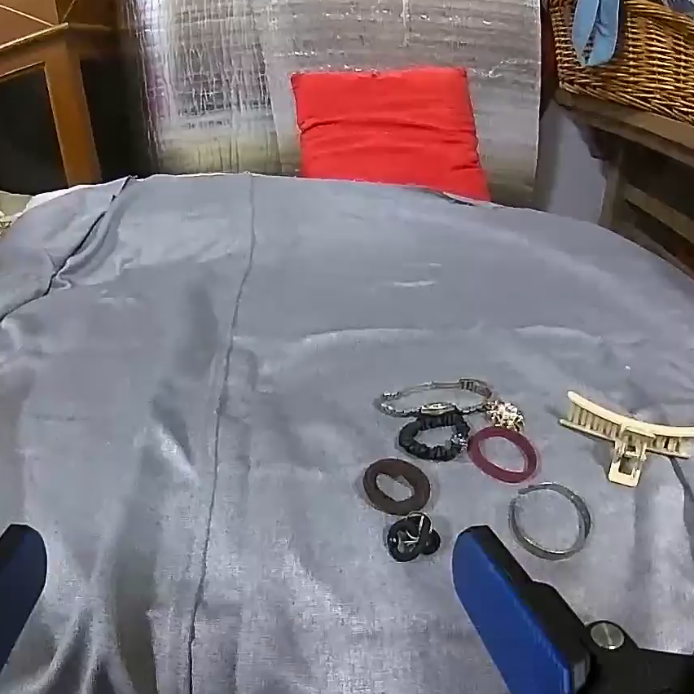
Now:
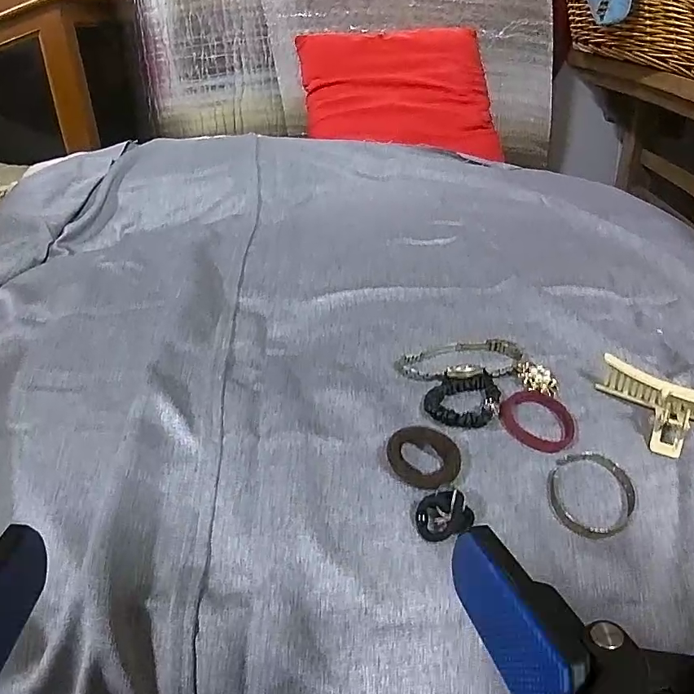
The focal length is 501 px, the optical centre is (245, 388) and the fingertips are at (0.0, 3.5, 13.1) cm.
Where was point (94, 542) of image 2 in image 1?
[102, 560]
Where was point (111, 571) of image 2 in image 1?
[116, 584]
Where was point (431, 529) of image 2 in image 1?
[401, 550]
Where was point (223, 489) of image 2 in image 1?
[217, 513]
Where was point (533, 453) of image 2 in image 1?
[497, 483]
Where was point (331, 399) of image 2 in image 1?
[315, 433]
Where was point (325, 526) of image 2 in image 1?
[307, 546]
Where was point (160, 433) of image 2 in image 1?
[160, 462]
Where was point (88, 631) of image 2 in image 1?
[95, 638]
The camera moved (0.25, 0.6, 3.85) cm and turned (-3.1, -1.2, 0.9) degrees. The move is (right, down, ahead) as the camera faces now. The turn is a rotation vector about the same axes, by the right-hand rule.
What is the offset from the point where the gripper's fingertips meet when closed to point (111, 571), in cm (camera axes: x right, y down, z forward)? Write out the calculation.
In image 1: (116, 584)
Lens distortion: large, but it mostly cancels out here
With the camera's turn undone = (116, 584) rotated by (3.1, 1.2, -0.9) degrees = (132, 554)
Disparity in x = 132 − 111 = 21 px
Pixels from centre = 132 − 245 = -113 px
Depth = (focal length × move right − pixels from centre × move ahead) / disparity = (501 × 0.25 − (-113) × 3.85) / 21 = (125.25 − (-435.05)) / 21 = 560.3 / 21 = 26.7 cm
Right of the camera ≈ -7.7 cm
Down from the camera ≈ 10.5 cm
Offset = (right, down, depth) − fingertips = (-7.7, 10.5, 26.7) − (0.0, 3.5, 13.1) = (-7.7, 7.0, 13.6) cm
Between the fingers? no
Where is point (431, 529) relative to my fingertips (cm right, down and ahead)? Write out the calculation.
In image 1: (401, 550)
Lens distortion: too large to triangulate
Depth by eye ≈ 26.2 cm
Right of the camera ≈ 10.6 cm
Down from the camera ≈ 8.0 cm
Offset = (right, down, depth) − fingertips = (10.6, 8.0, 26.2) − (0.0, 3.5, 13.1) = (10.6, 4.5, 13.1) cm
Between the fingers? no
